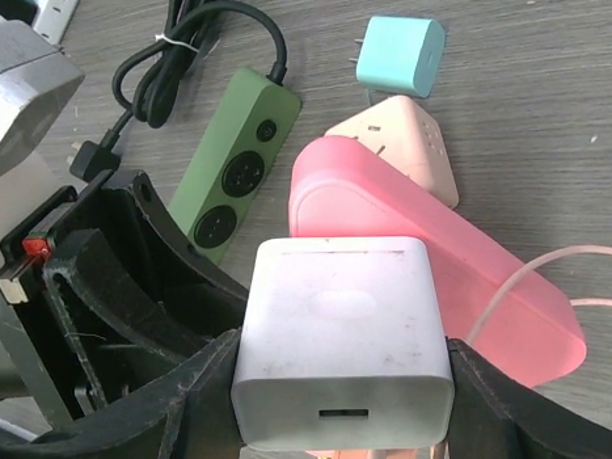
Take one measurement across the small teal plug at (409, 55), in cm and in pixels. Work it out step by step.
True size ≈ 4.9 cm
Edges: (361, 46), (440, 62)
Apparent size = √((440 - 361)² + (62 - 46)²) = 81 px
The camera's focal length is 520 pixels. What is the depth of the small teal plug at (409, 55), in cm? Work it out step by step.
Depth = focal length · true size / apparent size = 520 · 4.9 / 81 = 31.5 cm
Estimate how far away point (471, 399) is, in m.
0.107
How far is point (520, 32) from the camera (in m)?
0.296
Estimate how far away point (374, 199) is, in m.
0.158
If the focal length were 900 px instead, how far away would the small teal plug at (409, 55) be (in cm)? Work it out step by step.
Depth = focal length · true size / apparent size = 900 · 4.9 / 81 = 54.4 cm
